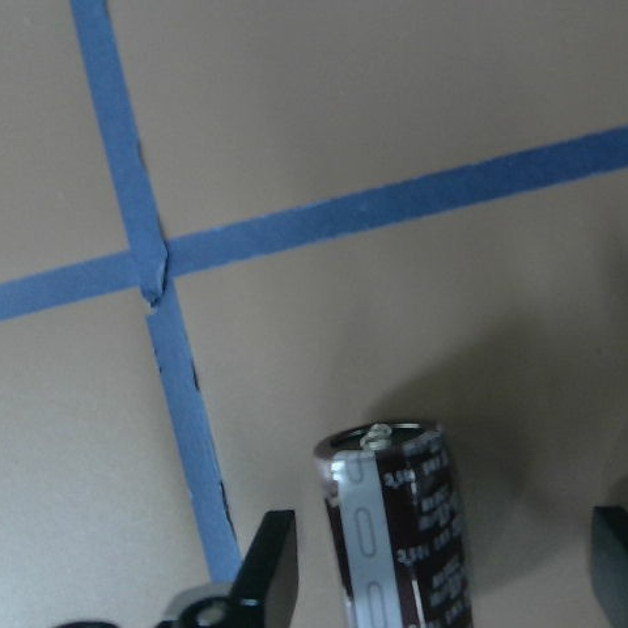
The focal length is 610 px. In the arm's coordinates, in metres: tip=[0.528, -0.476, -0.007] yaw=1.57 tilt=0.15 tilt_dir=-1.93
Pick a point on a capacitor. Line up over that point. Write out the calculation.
Capacitor: pixel (393, 527)
Spot straight below the gripper: (440, 533)
Offset right in the image ~ -0.007 m
Offset up in the image ~ 0.016 m
Image right, in the arm's axes = (cos(yaw), sin(yaw)) = (cos(1.57), sin(1.57)) = (0.001, 1.000)
Image up, in the arm's axes = (-sin(yaw), cos(yaw)) = (-1.000, 0.001)
Move = offset right * image right + offset up * image up = -0.007 * (0.001, 1.000) + 0.016 * (-1.000, 0.001) = (-0.016, -0.007) m
New position = tip + move = (0.528, -0.476) + (-0.016, -0.007) = (0.512, -0.483) m
Length of the move = sqrt((-0.016)**2 + (-0.007)**2) = 0.017 m
Lined up before the move (within 0.02 m)? 0.017 < 0.02, so yes
